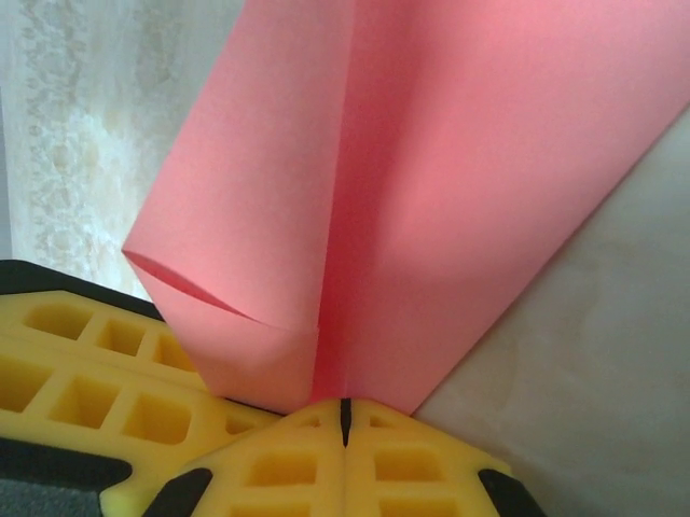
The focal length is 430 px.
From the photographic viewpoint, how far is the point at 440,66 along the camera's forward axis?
71 millimetres

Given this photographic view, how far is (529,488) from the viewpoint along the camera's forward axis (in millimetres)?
70

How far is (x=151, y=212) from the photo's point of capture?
0.07 metres

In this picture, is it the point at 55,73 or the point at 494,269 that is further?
the point at 55,73

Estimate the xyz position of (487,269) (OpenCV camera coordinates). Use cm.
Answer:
(2.4, 0.1, 7.1)

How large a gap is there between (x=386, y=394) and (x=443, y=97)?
0.06m

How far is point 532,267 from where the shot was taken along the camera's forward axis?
0.217 ft

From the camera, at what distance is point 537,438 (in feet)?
0.22

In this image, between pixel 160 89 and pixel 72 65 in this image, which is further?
pixel 72 65

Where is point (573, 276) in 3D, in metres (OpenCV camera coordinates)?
(0.034, 0.002, 0.062)

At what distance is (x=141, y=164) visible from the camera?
7.22 inches

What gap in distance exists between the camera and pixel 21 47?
1.217ft

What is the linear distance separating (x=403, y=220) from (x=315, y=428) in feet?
0.14

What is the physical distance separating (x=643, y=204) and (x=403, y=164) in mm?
38

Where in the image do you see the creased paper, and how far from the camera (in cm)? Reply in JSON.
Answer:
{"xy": [431, 215], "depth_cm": 7.5}

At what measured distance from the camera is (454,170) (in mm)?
72

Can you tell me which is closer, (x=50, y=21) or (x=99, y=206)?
(x=99, y=206)

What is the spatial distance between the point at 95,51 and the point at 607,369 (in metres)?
0.26
